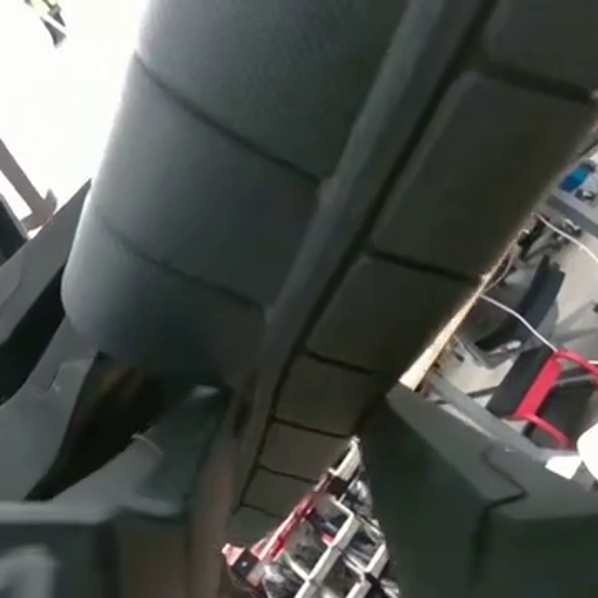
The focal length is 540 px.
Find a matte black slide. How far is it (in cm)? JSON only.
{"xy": [348, 135], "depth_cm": 6.4}
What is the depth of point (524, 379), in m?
2.51
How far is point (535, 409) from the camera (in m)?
2.38
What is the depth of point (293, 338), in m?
0.08
